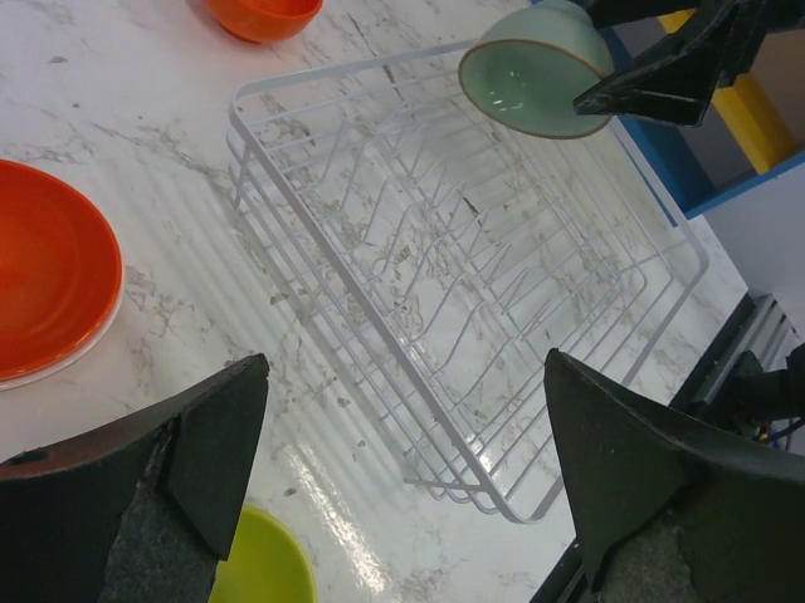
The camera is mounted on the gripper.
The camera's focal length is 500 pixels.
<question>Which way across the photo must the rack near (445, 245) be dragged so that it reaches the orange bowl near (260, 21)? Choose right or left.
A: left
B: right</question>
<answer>A</answer>
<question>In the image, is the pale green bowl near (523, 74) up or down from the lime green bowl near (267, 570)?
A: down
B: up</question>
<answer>B</answer>
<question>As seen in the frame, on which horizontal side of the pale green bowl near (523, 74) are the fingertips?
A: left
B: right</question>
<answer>A</answer>
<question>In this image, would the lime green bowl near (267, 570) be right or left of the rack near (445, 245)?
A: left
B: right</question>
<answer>A</answer>
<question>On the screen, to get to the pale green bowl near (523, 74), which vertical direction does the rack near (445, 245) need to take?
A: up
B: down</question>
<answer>A</answer>
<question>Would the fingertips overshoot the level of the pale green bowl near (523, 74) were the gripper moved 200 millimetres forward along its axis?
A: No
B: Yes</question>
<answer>A</answer>
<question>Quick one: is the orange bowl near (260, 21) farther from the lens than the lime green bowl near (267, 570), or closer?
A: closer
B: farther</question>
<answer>B</answer>
